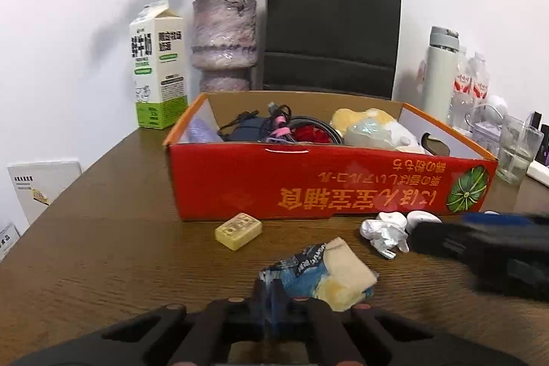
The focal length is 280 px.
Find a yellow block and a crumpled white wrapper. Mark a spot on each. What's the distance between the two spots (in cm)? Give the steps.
Yellow block: pixel (239, 230), depth ≈ 21.4 cm
Crumpled white wrapper: pixel (384, 232), depth ≈ 20.8 cm
Offset in the image plane ≈ 11.2 cm
Depth offset = 21.4 − 20.8 = 0.6 cm
Distance = √(offset in the image plane² + depth offset²) = √(11.2² + 0.6²) = 11.2 cm
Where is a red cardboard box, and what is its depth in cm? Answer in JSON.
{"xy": [328, 193], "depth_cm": 22.8}
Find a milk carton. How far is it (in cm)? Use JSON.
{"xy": [158, 64], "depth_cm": 38.9}
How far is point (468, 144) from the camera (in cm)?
26.9
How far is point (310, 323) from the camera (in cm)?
8.6
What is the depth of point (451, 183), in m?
0.230
